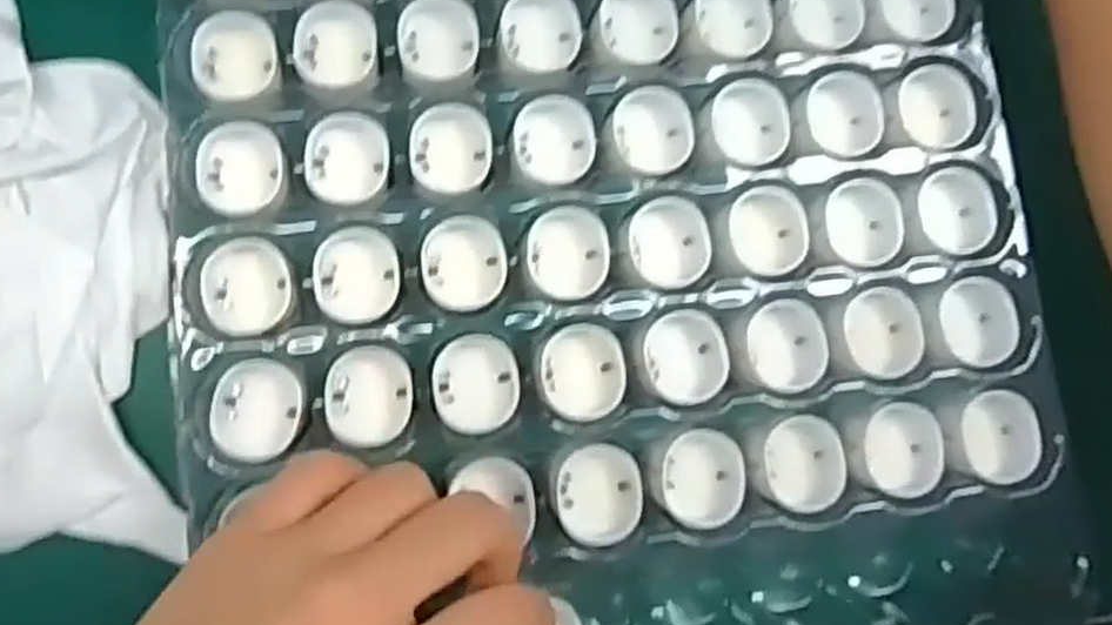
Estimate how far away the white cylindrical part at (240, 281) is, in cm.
30.3
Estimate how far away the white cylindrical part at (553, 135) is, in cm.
32.1
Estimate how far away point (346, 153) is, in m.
0.31
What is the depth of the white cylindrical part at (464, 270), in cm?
31.3
